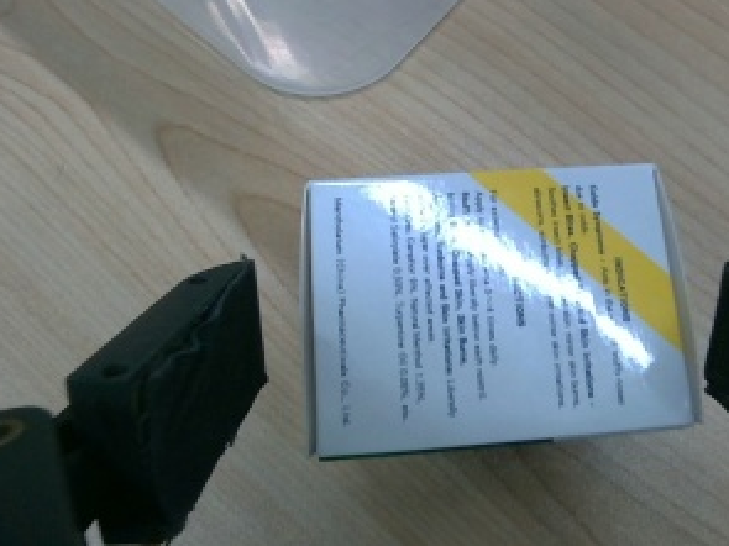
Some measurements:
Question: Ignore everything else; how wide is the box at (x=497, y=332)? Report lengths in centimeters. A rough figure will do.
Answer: 4 centimeters.

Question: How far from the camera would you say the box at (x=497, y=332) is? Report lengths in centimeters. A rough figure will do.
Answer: 8 centimeters.

